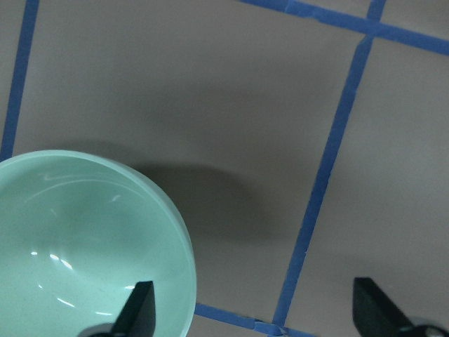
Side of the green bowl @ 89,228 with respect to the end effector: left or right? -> Left
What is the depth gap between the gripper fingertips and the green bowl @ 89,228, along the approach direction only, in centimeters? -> 8.4 cm
